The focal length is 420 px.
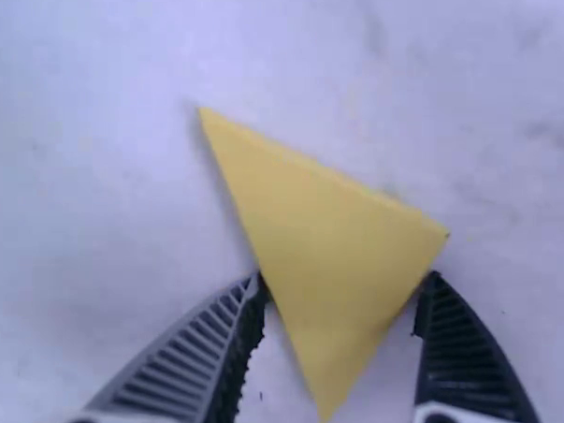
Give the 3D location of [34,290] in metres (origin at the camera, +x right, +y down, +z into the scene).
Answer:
(-0.075, 0.024, 0.129)

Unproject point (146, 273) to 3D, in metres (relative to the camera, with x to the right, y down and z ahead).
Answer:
(-0.040, 0.018, 0.126)

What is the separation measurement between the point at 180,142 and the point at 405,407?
10.8cm

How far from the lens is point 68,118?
11.3cm

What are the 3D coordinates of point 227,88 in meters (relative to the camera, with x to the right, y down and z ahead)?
(-0.014, -0.032, 0.109)

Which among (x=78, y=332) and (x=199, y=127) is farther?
(x=78, y=332)

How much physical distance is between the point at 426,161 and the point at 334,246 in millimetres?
33

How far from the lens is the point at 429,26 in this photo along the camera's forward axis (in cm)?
10.2

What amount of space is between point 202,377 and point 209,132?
0.060 meters

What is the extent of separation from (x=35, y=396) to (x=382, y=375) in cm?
11.4

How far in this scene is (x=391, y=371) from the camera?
0.130m

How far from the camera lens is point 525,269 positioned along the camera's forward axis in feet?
0.390

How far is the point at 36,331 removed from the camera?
0.133 meters

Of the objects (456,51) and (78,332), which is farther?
(78,332)

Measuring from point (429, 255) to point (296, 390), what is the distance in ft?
0.207

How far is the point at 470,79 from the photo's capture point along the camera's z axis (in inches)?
4.12

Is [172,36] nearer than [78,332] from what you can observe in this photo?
Yes

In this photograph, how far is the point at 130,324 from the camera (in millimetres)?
131

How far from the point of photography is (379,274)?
0.385 ft

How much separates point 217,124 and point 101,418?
0.232 ft

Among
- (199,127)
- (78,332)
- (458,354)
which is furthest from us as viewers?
(78,332)

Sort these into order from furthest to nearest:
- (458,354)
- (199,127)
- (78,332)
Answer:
1. (78,332)
2. (199,127)
3. (458,354)

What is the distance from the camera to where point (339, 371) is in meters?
0.128
